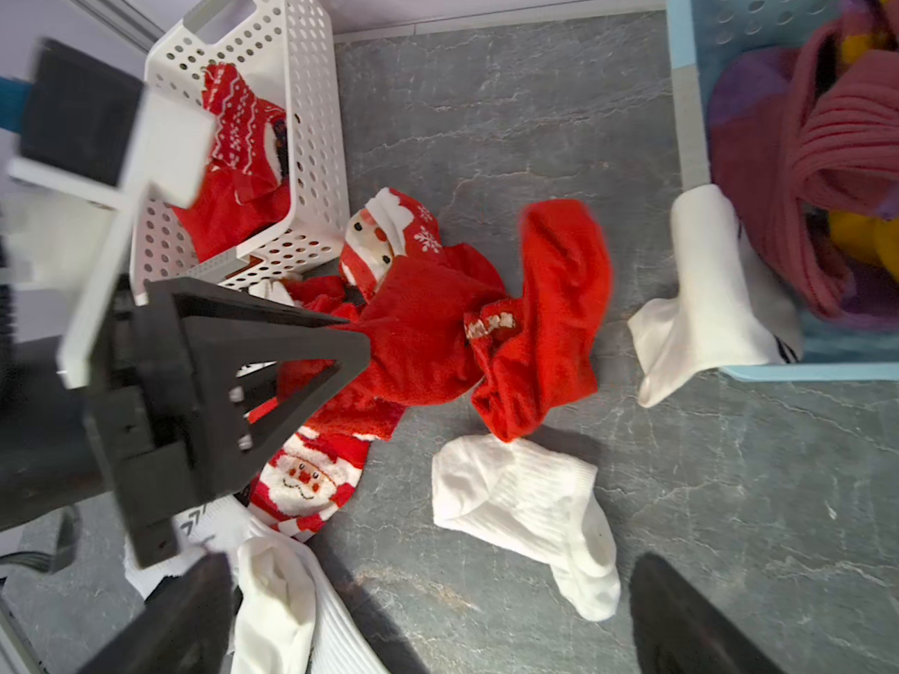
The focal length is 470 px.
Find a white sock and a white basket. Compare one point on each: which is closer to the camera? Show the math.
White sock: at (513, 495), depth ≈ 28.5 cm
White basket: at (304, 78), depth ≈ 41.7 cm
Depths: 28.5 < 41.7
Closer: white sock
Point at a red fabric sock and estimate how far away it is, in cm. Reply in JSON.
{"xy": [531, 335], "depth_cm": 22.0}
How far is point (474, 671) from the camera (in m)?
0.295
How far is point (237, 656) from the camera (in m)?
0.334
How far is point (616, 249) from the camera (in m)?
0.310
